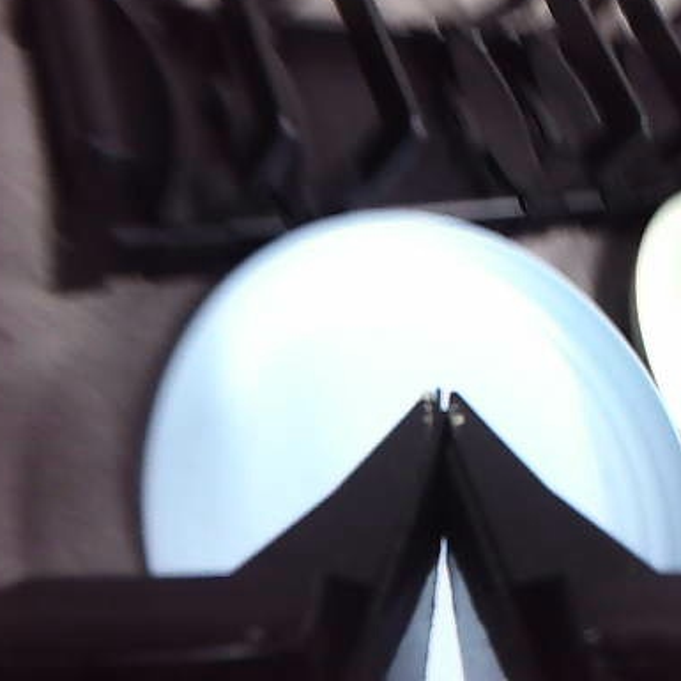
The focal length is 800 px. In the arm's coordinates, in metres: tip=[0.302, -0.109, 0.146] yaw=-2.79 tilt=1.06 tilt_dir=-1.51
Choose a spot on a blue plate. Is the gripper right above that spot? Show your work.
Blue plate: at (393, 381)
Spot straight below the gripper: (219, 611)
Error right in the image: about 0.052 m
Error up in the image: about 0.086 m
Image right, in the arm's axes = (cos(yaw), sin(yaw)) = (cos(-2.79), sin(-2.79)) = (-0.939, -0.344)
Image up, in the arm's axes = (-sin(yaw), cos(yaw)) = (0.344, -0.939)
Move = error right * image right + error up * image up = 0.052 * (-0.939, -0.344) + 0.086 * (0.344, -0.939) = (-0.019, -0.099) m
Target = tip + move = (0.302, -0.109) + (-0.019, -0.099) = (0.283, -0.208) m
Length of the move = sqrt((-0.019)^2 + (-0.099)^2) = 0.101 m
Lined up (within 0.02 m)? 0.101 >= 0.02, so no
